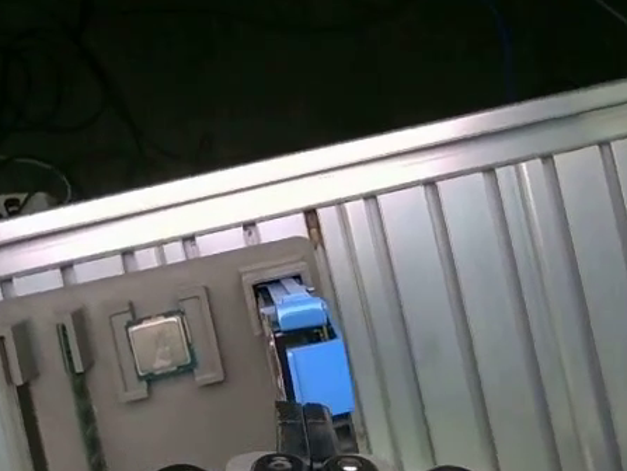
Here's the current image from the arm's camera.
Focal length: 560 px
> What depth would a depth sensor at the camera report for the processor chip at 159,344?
about 32.7 cm
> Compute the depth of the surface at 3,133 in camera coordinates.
about 110.1 cm
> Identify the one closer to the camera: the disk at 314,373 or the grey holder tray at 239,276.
the disk
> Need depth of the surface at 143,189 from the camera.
about 34.3 cm
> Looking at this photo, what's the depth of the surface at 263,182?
about 35.1 cm
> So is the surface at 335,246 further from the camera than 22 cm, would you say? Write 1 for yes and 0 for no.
1
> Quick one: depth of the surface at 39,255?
about 33.6 cm
